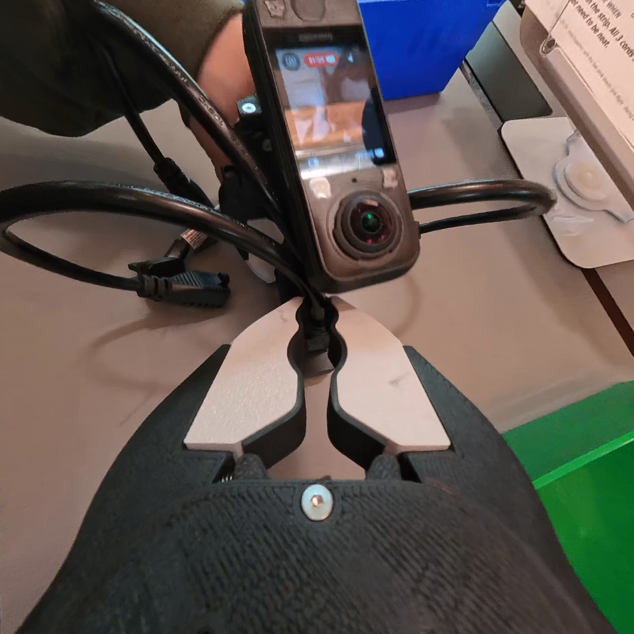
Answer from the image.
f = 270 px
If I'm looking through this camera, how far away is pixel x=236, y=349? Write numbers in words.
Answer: Ninety-three millimetres.
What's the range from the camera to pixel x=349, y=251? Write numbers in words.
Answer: Ninety-one millimetres.
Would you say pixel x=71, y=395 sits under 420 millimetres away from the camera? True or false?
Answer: True.
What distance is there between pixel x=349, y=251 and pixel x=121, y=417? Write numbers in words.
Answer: Two hundred twenty-six millimetres.
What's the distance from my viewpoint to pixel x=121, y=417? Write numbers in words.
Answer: Two hundred nine millimetres.
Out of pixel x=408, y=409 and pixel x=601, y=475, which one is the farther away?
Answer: Pixel x=601, y=475.
